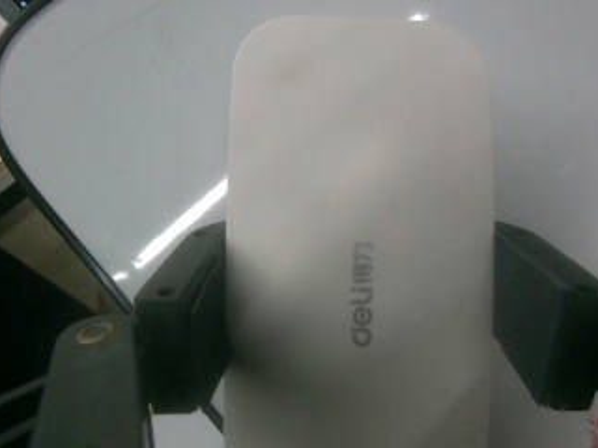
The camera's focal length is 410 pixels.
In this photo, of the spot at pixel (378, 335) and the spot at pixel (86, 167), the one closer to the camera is the spot at pixel (378, 335).
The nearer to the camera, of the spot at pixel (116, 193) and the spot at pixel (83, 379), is the spot at pixel (83, 379).
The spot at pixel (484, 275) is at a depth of 0.09 metres.
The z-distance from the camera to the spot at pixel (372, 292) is 0.09 metres.
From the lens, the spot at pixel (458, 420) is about 0.09 metres away.
